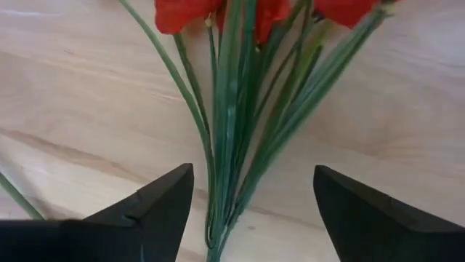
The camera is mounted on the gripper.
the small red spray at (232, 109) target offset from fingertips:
left 1 cm; up 3 cm; forward 1 cm
